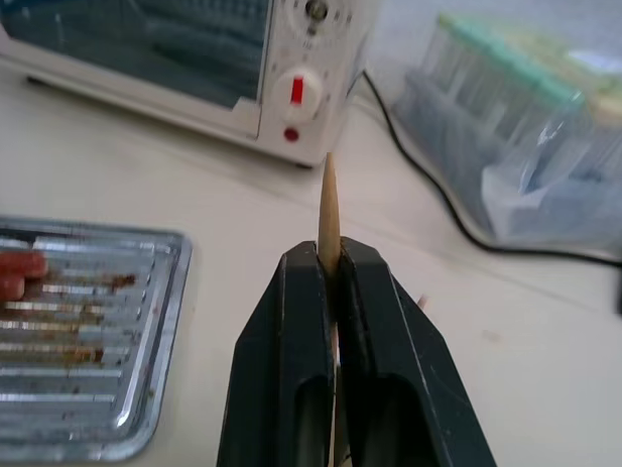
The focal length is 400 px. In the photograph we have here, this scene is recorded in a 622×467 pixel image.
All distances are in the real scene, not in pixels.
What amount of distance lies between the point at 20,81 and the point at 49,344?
347 mm

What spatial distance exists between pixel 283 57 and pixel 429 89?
0.212 metres

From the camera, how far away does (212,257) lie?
28.5cm

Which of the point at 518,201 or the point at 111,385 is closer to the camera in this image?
the point at 111,385

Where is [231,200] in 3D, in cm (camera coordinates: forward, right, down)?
(34.6, -6.9, -2.9)

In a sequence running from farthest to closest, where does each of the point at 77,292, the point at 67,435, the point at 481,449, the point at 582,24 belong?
the point at 582,24, the point at 77,292, the point at 67,435, the point at 481,449

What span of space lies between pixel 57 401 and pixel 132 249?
0.103 meters

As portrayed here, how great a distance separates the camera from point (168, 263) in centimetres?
25.9

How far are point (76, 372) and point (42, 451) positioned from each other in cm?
3.7

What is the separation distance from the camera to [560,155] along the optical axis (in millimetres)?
315

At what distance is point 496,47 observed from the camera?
0.362 metres

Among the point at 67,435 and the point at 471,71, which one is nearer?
the point at 67,435

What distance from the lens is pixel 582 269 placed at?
35.7 centimetres

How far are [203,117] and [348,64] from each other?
0.442 feet

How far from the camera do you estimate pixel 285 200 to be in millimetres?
360

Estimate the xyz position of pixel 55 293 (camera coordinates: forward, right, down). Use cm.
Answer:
(22.9, -14.9, 3.5)

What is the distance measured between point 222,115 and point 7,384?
24.3cm

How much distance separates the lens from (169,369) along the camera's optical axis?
0.214 m

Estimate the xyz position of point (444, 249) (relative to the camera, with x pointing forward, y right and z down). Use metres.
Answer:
(0.346, 0.115, 0.014)

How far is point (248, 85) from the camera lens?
33.5 cm

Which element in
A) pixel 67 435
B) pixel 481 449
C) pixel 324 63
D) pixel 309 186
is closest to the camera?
pixel 481 449

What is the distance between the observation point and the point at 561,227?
0.336 m
